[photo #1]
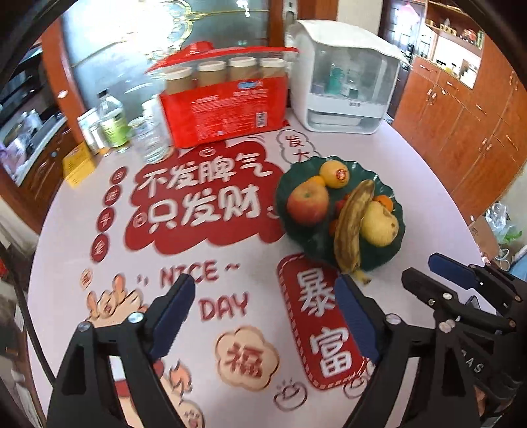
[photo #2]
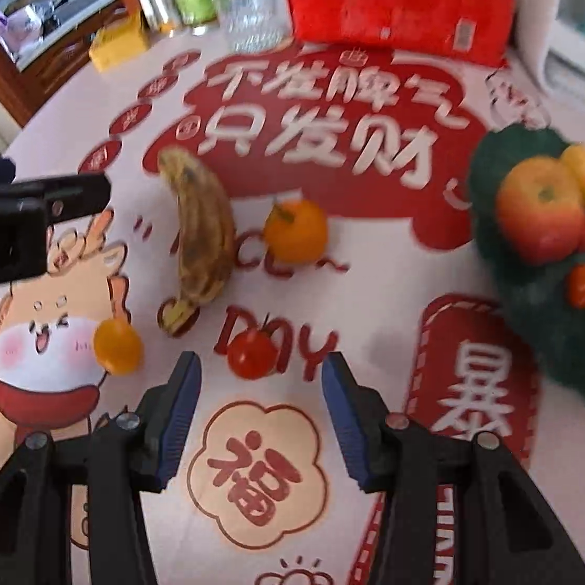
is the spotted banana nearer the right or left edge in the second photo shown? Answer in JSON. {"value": "left"}
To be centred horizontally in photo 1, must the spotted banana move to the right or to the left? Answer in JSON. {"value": "left"}
